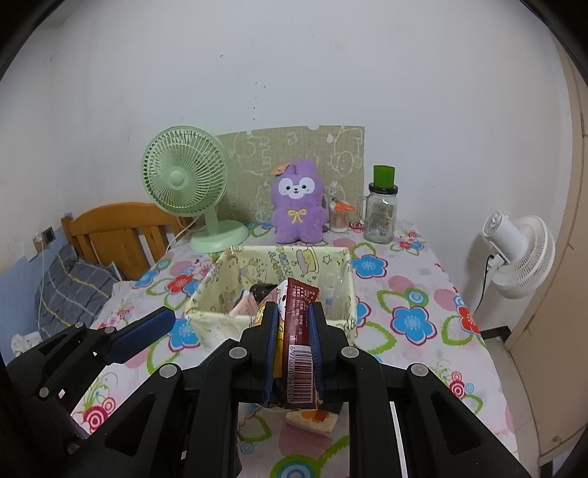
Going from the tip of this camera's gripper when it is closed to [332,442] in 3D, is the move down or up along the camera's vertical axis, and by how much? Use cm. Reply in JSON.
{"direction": "down", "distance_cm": 16.9}

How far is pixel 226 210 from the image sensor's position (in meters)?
0.699

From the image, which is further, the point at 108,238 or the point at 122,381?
the point at 108,238

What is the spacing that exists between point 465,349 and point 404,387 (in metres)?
0.304

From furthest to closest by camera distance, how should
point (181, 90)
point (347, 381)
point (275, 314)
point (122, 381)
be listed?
1. point (181, 90)
2. point (122, 381)
3. point (275, 314)
4. point (347, 381)

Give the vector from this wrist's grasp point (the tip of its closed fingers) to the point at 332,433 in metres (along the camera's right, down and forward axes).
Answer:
(0.043, 0.163, 0.057)

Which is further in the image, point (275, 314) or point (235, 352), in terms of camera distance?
point (275, 314)

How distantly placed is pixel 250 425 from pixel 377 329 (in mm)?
224

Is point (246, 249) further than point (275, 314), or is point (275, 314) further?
point (246, 249)

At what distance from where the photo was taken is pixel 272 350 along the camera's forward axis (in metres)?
0.083

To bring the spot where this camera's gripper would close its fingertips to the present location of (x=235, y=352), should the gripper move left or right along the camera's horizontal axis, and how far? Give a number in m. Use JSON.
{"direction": "left", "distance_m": 0.022}

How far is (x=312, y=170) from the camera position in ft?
1.881

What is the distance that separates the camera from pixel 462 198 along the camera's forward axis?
56.8 cm

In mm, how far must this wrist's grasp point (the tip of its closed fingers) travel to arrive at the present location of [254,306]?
229

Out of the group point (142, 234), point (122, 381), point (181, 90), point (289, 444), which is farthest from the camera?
point (142, 234)

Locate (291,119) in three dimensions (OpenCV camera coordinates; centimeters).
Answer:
(-0.3, -36.0, 54.1)

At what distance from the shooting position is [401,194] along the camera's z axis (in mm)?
603

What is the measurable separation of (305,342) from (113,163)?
0.971m

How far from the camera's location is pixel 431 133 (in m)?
0.495

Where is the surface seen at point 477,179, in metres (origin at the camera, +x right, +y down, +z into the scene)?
(0.602, -0.237, 0.526)

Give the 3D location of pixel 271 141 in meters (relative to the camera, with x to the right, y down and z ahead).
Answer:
(-0.060, -0.309, 0.579)

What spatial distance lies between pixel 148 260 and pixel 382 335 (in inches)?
36.90

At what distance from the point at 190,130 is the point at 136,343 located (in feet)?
1.405

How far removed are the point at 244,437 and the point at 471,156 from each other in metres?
0.855

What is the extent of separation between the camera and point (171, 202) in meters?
0.453

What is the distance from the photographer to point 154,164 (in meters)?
0.407

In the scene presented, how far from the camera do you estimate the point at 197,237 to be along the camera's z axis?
1.968ft
